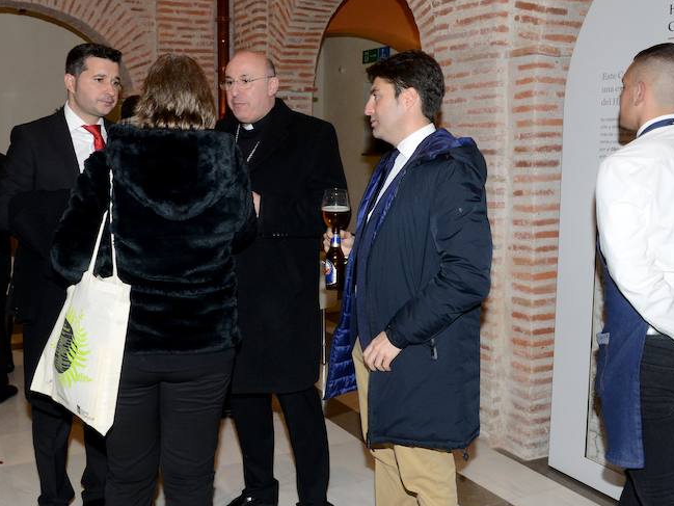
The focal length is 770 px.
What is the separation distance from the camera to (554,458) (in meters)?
4.02

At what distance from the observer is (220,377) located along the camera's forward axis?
7.70 feet

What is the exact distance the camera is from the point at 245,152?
9.99ft

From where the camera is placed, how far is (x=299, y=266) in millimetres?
3049

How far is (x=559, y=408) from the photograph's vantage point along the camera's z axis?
3991mm

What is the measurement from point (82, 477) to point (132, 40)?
192 inches

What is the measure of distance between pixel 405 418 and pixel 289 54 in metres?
4.95

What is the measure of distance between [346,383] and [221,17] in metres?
5.38

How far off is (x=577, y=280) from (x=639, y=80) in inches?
61.8

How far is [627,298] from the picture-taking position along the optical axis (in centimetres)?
239

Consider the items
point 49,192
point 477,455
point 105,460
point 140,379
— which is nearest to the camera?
point 140,379

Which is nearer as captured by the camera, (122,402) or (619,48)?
(122,402)

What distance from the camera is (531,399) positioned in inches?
163

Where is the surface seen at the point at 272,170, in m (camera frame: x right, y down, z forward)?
(-0.25, -0.32, 3.00)

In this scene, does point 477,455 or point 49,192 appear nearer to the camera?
point 49,192

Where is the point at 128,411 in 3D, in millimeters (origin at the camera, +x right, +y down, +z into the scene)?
(-621, 473, 2245)

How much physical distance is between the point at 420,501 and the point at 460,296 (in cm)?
73

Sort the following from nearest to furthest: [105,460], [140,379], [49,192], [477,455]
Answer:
[140,379]
[49,192]
[105,460]
[477,455]

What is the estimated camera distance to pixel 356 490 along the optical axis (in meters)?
3.75

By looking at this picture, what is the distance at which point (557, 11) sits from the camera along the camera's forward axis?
4023mm

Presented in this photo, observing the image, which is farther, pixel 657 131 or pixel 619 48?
pixel 619 48

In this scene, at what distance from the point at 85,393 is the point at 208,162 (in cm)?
75

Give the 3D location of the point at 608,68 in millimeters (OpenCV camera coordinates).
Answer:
(1252, -855, 3623)
